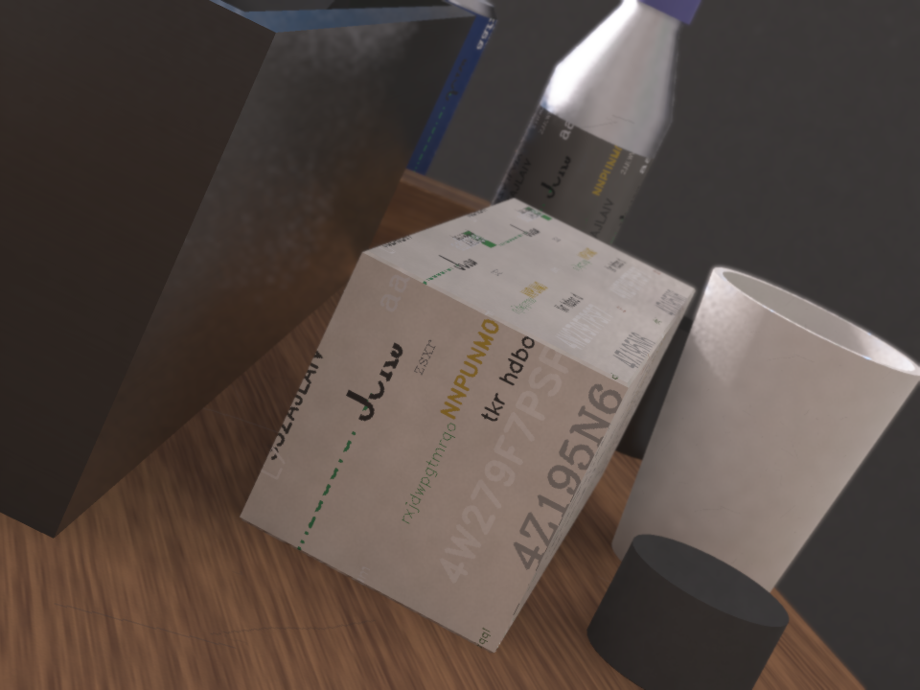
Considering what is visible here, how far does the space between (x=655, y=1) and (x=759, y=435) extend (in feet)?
0.823

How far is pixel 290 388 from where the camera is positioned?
593 mm

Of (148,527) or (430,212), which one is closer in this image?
(148,527)

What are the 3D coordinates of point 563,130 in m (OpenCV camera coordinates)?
(0.041, -0.085, 0.745)

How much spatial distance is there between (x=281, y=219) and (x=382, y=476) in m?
0.090

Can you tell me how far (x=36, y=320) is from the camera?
0.397 metres

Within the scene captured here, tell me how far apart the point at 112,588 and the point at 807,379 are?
231mm

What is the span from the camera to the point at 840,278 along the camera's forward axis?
2.965 meters

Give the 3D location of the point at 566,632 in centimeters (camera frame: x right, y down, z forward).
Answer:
(2.8, 7.7, 49.6)

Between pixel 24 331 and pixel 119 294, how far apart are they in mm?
23

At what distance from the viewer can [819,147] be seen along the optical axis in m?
2.941

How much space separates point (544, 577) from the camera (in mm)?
531

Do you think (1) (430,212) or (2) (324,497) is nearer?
(2) (324,497)

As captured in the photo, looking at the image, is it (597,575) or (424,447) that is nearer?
(424,447)

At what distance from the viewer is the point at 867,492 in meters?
3.006

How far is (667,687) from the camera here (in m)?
0.481

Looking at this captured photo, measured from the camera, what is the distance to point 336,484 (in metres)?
0.459
